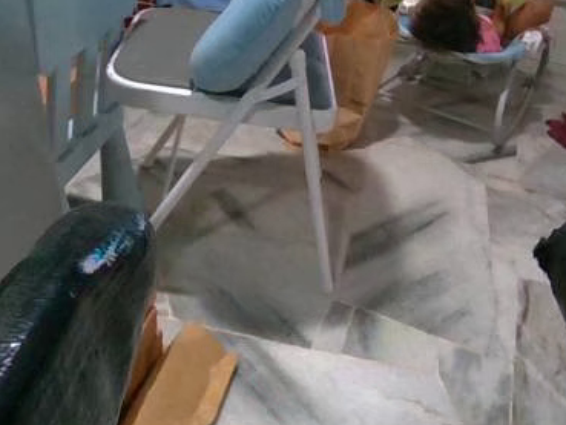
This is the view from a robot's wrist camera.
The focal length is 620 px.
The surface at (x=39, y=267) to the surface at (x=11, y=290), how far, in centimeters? ~0.5 cm
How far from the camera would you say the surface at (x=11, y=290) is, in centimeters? ~7.6 cm
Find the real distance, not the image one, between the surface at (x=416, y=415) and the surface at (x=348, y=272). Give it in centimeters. ~33.6 cm
